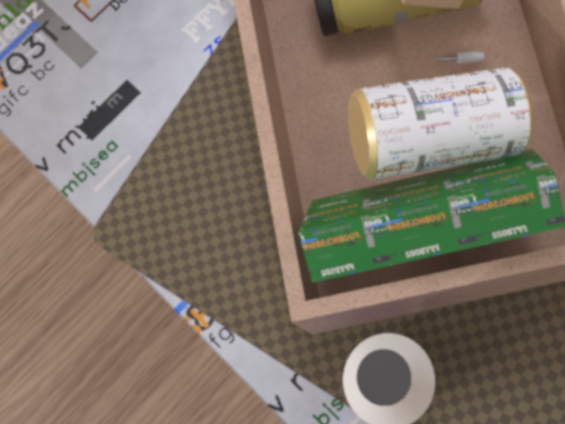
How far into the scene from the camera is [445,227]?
1.713 feet

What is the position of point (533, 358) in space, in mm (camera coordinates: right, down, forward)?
(205, 120, 639)

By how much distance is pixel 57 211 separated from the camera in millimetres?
1507

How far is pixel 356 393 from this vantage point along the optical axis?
0.499 metres

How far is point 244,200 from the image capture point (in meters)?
0.708

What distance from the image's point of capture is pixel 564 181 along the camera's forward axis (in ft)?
2.174

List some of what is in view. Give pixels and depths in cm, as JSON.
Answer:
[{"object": "can", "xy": [439, 122], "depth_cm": 53.1}, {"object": "bottle", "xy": [389, 381], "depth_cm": 42.9}]

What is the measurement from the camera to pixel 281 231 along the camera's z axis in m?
0.572

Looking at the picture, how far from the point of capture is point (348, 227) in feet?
1.744

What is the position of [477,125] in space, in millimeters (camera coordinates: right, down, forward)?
(136, -60, 535)

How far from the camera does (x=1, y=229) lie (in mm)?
1517
